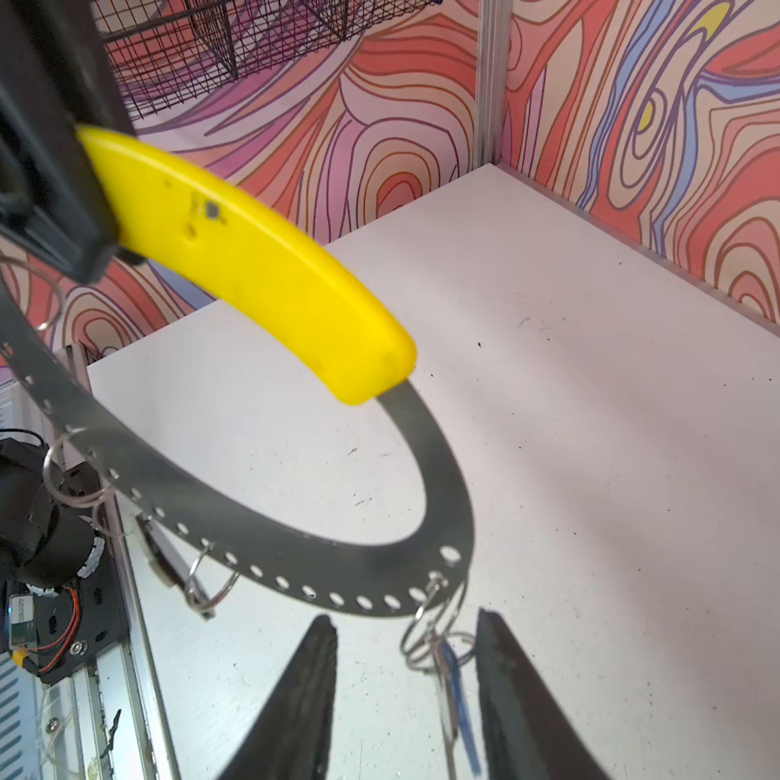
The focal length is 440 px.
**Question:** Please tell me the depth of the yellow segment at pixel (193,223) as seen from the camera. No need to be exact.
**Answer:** 0.07 meters

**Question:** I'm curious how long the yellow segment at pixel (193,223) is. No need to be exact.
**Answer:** 0.06 meters

